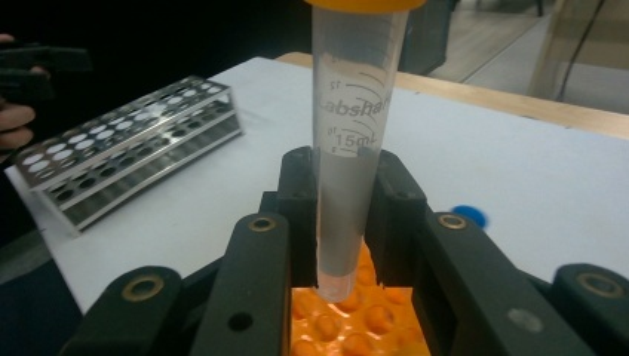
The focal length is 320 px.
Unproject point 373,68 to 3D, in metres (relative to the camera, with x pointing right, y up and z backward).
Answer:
(0.012, 0.021, -0.064)

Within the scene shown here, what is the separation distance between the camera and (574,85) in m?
1.660

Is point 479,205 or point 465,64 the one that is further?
point 465,64

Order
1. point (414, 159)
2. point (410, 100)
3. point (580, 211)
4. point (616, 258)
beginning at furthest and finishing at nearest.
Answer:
point (410, 100) > point (414, 159) > point (580, 211) > point (616, 258)

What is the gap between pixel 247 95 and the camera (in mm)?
577

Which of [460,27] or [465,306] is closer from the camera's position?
[465,306]

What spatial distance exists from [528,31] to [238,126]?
300.0 cm

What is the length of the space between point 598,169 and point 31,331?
1.962ft

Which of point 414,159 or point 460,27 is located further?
point 460,27

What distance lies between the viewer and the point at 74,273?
0.313 m

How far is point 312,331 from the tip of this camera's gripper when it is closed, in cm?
11.6

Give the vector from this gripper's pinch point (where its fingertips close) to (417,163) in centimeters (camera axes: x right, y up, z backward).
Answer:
(11.1, 2.3, -26.1)

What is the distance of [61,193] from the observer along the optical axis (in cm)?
34.6

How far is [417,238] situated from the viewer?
79 mm

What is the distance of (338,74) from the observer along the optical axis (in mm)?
65

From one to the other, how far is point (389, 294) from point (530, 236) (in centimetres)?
16.1

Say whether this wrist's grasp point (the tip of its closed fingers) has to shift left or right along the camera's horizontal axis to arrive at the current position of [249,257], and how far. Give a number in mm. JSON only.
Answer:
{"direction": "left", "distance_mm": 21}

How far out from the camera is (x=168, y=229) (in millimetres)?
343

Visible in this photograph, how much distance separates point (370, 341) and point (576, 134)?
1.214 feet

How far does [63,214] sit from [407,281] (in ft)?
1.241

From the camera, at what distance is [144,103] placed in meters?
0.426

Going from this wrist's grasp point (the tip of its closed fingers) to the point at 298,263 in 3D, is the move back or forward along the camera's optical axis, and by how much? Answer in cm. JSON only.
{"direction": "back", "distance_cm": 3.0}

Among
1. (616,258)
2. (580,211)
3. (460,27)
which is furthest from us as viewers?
(460,27)

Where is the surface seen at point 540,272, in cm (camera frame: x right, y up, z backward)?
(17.8, -7.4, -25.1)

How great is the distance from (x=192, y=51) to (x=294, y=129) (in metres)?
0.731

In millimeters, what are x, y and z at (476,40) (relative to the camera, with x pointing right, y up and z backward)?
(1296, 1089, -2545)

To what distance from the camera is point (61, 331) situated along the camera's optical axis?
319 mm
